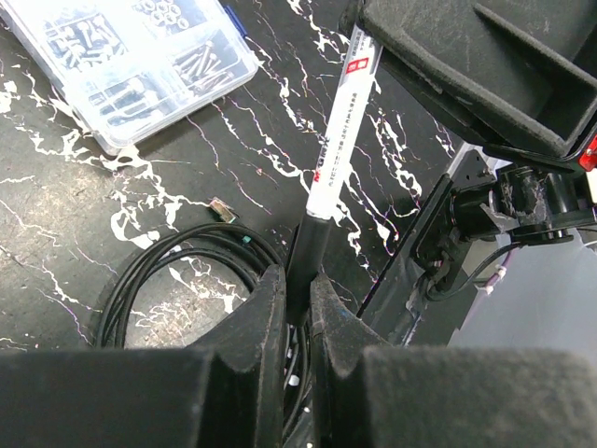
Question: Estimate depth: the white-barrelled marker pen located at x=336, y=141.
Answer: about 5.1in

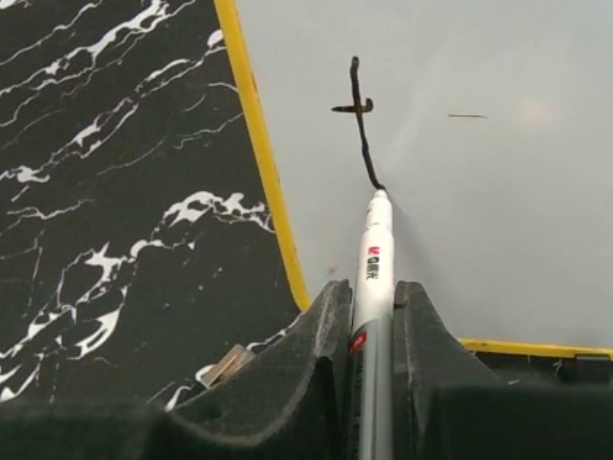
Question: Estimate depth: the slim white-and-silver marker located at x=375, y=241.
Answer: about 6.9in

